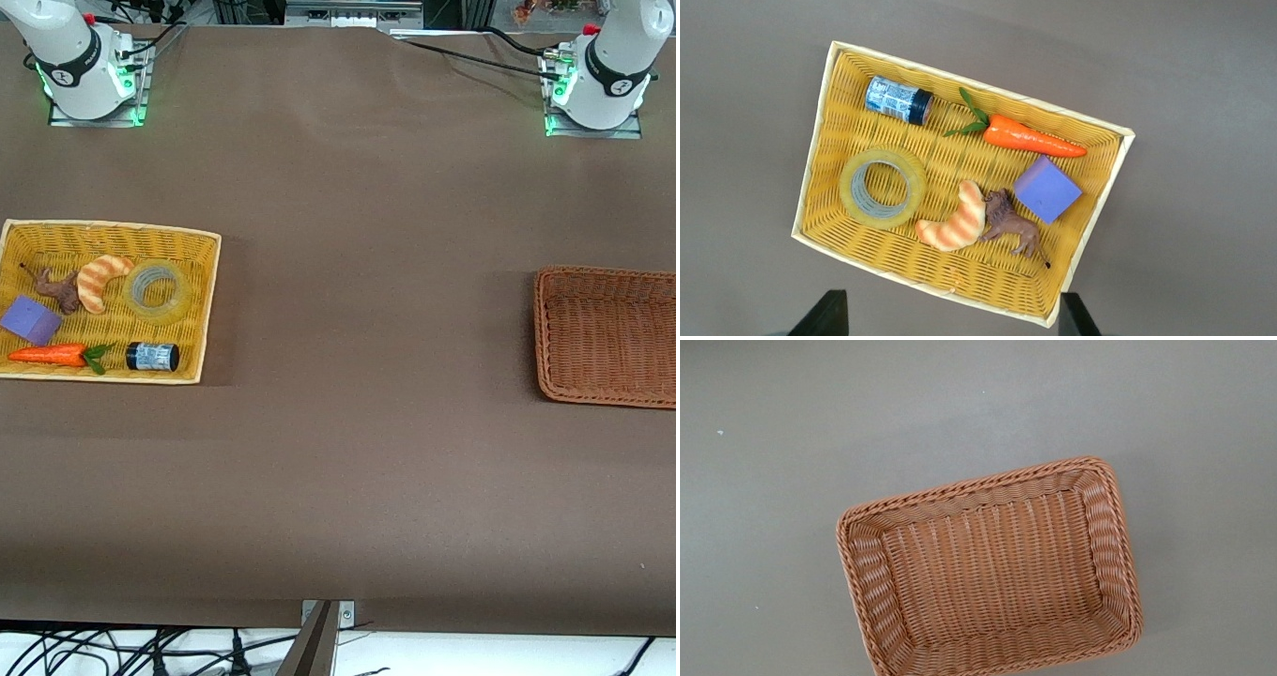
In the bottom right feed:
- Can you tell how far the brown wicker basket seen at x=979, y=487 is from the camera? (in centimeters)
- 47.2 cm
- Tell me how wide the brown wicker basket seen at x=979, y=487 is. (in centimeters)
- 24.0 cm
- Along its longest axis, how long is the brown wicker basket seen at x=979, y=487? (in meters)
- 0.341 m
